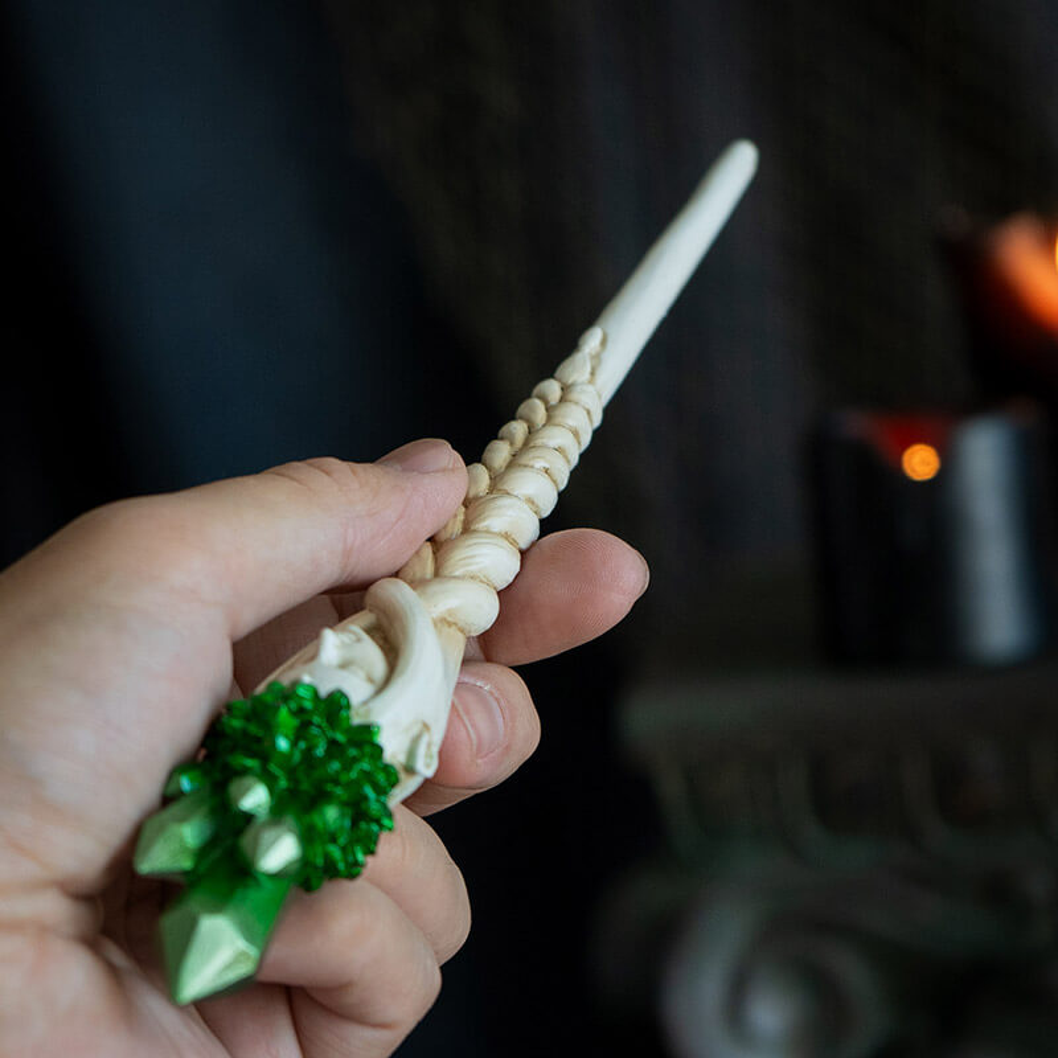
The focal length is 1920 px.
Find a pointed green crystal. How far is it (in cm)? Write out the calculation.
Position in the image: (218, 934)
Edges: (169, 989), (273, 877)
Span in the image = sqrt((273 - 169)^2 + (989 - 877)^2) = 153 px
Real span ≈ 2.6 cm
Distance = focal length * real span / span in the image = 1920 * 2.6 / 153 = 32.6 cm
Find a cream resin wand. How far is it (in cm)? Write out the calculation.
Position in the image: (386, 656)
Edges: (168, 974), (750, 147)
Span in the image = sqrt((750 - 168)^2 + (974 - 147)^2) = 1011 px
Real span ≈ 18.1 cm
Distance = focal length * real span / span in the image = 1920 * 18.1 / 1011 = 34.4 cm
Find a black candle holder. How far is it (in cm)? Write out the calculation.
Position in the image: (933, 537)
Edges: (917, 415), (951, 661)
Span in the image = sqrt((951 - 917)^2 + (661 - 415)^2) = 248 px
Real span ≈ 7.9 cm
Distance = focal length * real span / span in the image = 1920 * 7.9 / 248 = 61.2 cm
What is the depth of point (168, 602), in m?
0.375
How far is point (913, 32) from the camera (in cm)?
84.8
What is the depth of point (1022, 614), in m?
0.619
